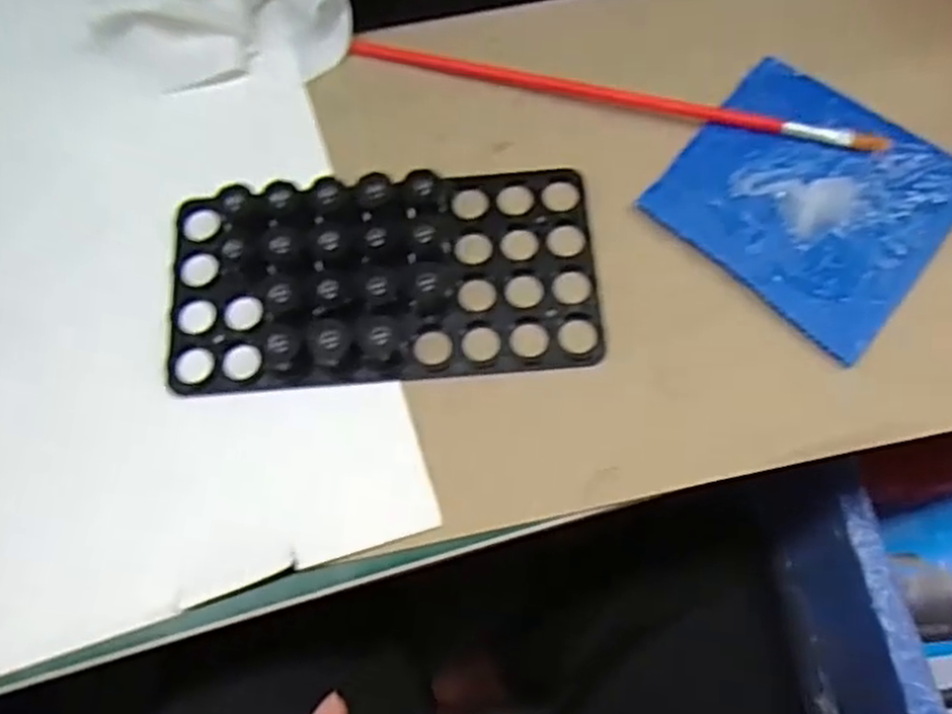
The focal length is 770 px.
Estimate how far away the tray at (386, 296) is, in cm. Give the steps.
Edges: (170, 302), (596, 271)
True span ≈ 19.3 cm
Span in the image = √((596 - 170)² + (302 - 271)²) = 427 px
Distance from the camera = focal length × true span / span in the image = 770 × 19.3 / 427 = 34.8 cm
